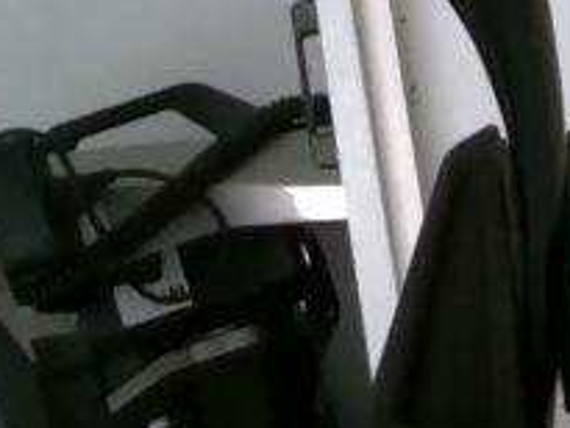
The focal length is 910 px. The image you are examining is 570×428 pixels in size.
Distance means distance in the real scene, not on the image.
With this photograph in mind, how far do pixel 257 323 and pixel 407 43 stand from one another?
28.5 centimetres

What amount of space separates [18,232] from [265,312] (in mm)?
197

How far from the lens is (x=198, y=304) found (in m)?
0.76

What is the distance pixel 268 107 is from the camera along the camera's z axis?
2.468 feet

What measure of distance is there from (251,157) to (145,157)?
86 millimetres

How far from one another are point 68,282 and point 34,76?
401 millimetres

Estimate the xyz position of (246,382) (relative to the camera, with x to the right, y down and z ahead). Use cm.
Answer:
(-3.0, 13.7, 75.6)

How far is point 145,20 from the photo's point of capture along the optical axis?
1.02 m

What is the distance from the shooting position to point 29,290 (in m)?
0.74

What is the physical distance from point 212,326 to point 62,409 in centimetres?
46.8

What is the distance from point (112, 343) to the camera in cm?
77.7

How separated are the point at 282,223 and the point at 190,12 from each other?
0.37 meters

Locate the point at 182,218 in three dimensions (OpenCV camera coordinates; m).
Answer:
(-0.079, 0.004, 0.747)

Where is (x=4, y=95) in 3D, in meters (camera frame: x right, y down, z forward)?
(-0.305, -0.131, 1.073)

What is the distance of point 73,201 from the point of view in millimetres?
740

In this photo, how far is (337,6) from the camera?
0.43m

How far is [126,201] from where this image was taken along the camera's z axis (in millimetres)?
744

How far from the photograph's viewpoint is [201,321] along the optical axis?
0.77 metres
